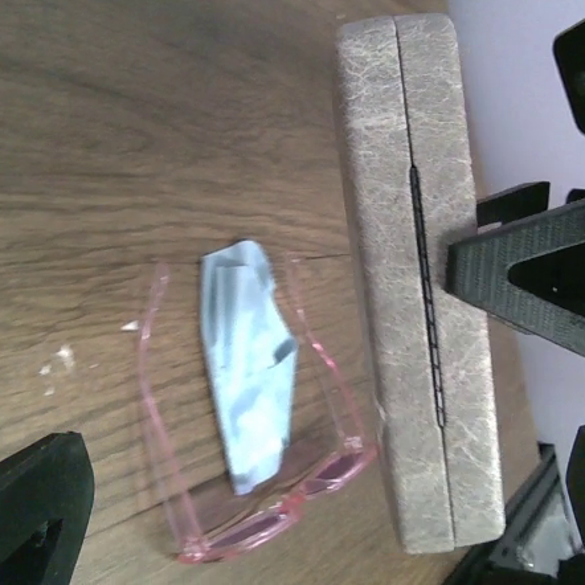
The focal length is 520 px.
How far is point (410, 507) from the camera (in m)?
0.152
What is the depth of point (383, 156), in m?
0.142
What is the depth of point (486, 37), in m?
0.760
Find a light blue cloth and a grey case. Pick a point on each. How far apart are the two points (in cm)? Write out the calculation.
Light blue cloth: pixel (249, 343), depth ≈ 32.5 cm
Grey case: pixel (408, 184), depth ≈ 14.3 cm
Difference across the image ≈ 9.9 cm
Depth difference = 32.5 - 14.3 = 18.2 cm
Total distance = √(difference across the image² + depth difference²) = √(9.9² + 18.2²) = 20.7 cm
